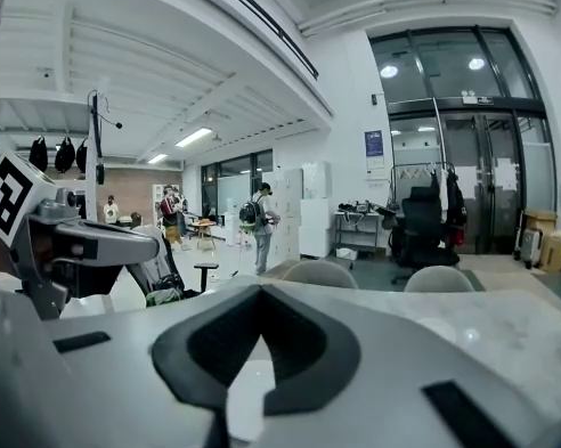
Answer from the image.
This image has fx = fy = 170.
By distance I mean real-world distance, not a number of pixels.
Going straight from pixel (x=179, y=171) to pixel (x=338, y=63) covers 5083 millimeters.
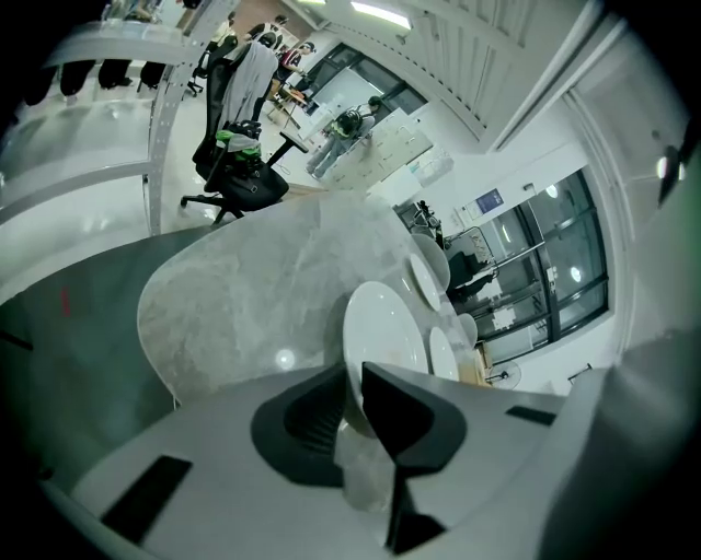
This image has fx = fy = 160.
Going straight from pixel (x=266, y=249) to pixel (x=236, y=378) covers 81 millimeters.
